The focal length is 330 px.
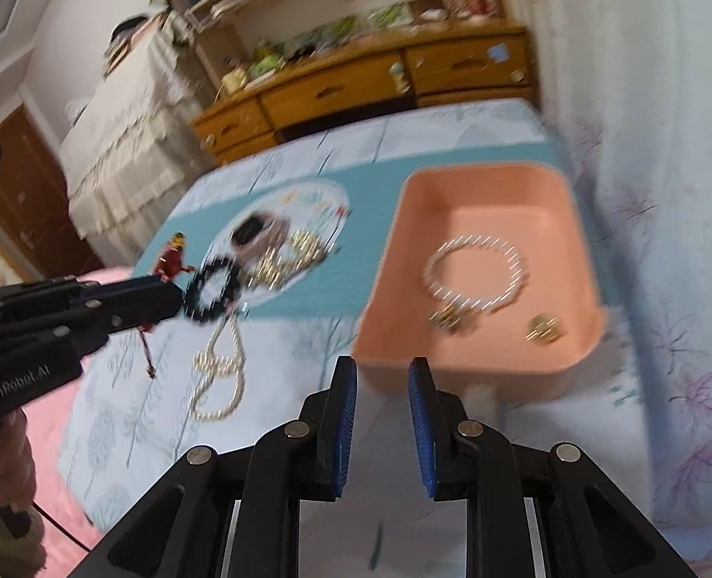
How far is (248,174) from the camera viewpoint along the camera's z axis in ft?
1.74

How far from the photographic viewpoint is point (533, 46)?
57.2 cm

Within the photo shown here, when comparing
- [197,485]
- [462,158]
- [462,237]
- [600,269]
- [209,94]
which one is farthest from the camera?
[209,94]

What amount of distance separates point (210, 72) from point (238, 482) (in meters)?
1.55

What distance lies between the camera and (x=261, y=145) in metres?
1.08

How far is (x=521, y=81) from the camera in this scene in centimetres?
66.9

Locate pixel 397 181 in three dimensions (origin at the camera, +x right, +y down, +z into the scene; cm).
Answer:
(4.5, -12.1, 34.6)

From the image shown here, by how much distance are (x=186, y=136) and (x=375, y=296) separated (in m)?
1.37

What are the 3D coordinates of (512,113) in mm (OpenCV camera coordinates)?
(217, -252, 370)

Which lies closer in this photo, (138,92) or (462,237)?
(462,237)

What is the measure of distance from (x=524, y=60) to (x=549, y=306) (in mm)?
826

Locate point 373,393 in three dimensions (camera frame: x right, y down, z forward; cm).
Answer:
(1.1, 6.9, 20.4)

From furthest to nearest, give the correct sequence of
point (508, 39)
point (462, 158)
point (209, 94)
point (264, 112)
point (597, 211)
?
point (209, 94) → point (264, 112) → point (508, 39) → point (597, 211) → point (462, 158)

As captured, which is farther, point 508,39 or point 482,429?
point 508,39

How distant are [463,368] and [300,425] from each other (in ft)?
0.30

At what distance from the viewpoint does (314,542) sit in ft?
0.50

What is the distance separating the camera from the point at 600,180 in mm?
370

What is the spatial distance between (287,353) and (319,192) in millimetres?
223

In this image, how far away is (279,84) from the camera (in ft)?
2.85

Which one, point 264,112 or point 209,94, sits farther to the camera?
point 209,94

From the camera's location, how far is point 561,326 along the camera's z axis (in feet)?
0.59

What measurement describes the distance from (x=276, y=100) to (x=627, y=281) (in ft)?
3.58

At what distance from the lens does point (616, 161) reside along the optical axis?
0.32 m
